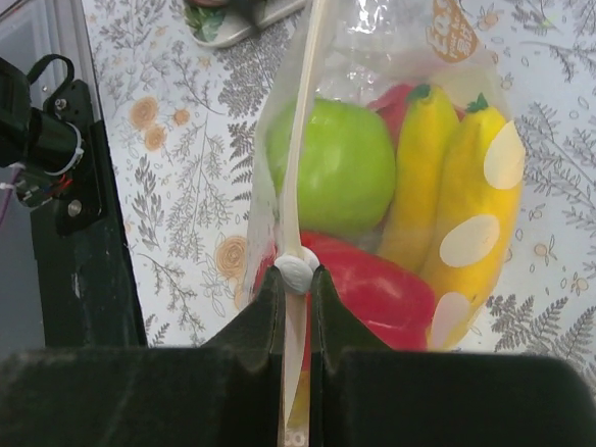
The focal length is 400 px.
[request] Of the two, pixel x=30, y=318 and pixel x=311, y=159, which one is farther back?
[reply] Pixel x=30, y=318 is more distant.
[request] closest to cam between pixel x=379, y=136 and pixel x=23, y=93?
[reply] Closer: pixel x=379, y=136
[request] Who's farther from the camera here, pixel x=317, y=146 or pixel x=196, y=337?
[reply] Pixel x=196, y=337, I'd say.
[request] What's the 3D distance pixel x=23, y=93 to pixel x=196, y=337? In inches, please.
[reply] Around 11.6 in.
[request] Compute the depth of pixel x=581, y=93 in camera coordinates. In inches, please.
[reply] The camera is 11.8 in from pixel x=581, y=93.
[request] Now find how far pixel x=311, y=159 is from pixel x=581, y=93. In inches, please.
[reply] Roughly 9.6 in.
